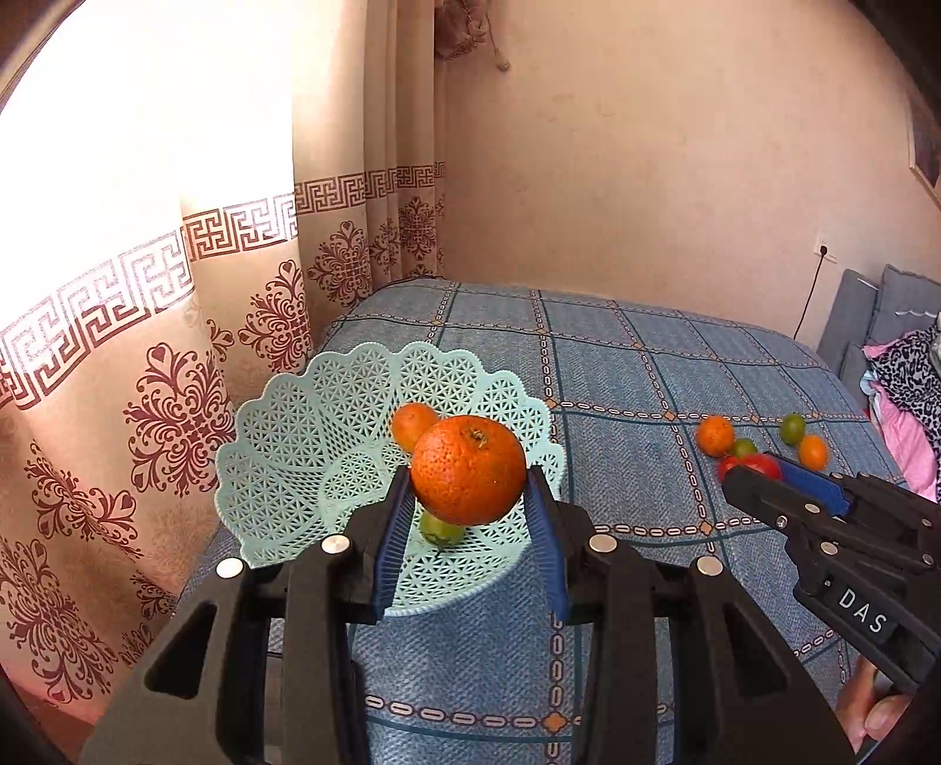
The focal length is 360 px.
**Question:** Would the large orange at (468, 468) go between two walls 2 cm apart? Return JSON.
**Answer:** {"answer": false}

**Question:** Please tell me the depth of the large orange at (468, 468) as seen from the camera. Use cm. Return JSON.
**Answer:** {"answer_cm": 10.4}

